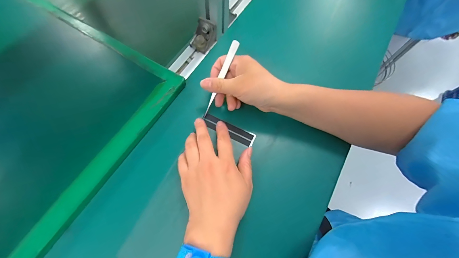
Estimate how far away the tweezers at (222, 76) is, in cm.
31.8
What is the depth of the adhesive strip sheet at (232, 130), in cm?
33.7
